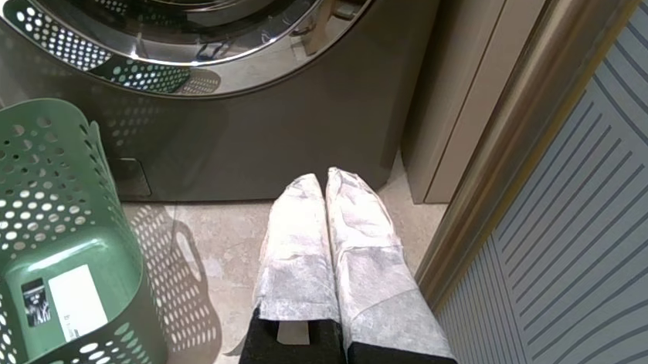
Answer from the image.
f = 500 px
<question>Which is farther from the spot the photo was taken from, the surface at (219, 247) or the surface at (146, 32)?</question>
<answer>That would be the surface at (219, 247).</answer>
<question>What's the depth of the surface at (176, 20) in this frame? [inches]</question>
<answer>Depth: 24.7 inches.</answer>
<question>Camera distance of the surface at (540, 306)? [inches]</question>
<answer>Approximately 14.8 inches.</answer>
<question>Does the surface at (301, 110) fall at a range of less than 15 inches from the camera?</question>
<answer>no</answer>
<question>Camera distance of the surface at (172, 292)? [inches]</question>
<answer>Estimated at 32.9 inches.</answer>
<question>Using depth, how far is the surface at (301, 110) from the surface at (219, 247)? [inches]</question>
<answer>Estimated: 12.0 inches.</answer>
<question>What depth does the camera see the surface at (221, 346) at? [inches]</question>
<answer>30.9 inches, roughly.</answer>
